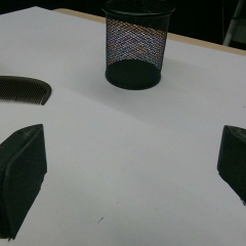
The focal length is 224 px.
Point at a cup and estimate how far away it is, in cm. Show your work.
Pixel: (133, 46)
Opposite edges: (106, 45), (165, 45)
Size in the image = 165 - 106 = 59 px
Actual size ≈ 7.6 cm
Distance = focal length · actual size / size in the image = 224 · 7.6 / 59 = 28.9 cm
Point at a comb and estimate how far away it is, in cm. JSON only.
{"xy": [8, 89], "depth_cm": 29.2}
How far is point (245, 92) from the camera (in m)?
0.309
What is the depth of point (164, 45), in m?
0.289
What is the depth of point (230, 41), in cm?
152.6
